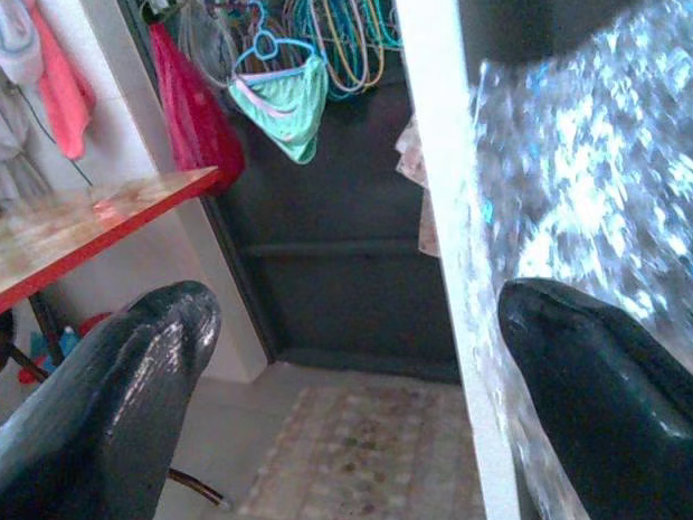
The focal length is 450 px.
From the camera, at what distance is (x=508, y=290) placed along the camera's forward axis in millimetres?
102

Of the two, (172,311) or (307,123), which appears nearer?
(172,311)

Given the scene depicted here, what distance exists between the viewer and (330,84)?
0.783 m

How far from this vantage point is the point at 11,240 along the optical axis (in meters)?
0.747

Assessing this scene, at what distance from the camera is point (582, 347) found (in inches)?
2.92

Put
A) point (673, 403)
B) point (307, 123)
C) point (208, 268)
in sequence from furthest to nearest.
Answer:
point (208, 268) → point (307, 123) → point (673, 403)

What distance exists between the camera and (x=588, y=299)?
0.083m

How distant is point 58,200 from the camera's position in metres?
0.951

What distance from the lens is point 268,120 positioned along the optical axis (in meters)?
0.868

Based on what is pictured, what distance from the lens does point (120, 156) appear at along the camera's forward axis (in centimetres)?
107.5

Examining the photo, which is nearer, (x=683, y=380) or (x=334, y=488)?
(x=683, y=380)

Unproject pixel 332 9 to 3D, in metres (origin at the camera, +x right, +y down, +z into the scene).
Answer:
(-0.023, -0.411, 0.734)

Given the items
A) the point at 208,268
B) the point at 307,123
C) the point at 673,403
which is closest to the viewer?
the point at 673,403

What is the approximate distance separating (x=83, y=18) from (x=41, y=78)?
0.191 m

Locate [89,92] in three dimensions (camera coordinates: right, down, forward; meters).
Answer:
(-0.576, -0.377, 1.005)

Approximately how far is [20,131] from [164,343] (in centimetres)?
138.6

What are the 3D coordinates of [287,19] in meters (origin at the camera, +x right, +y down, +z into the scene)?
(-0.101, -0.417, 0.777)

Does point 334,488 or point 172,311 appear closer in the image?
point 172,311

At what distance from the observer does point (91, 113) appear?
3.417 ft

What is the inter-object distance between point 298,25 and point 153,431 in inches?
32.36

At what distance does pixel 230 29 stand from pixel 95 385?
92.7cm

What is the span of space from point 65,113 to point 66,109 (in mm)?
11

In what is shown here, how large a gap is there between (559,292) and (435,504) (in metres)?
0.924
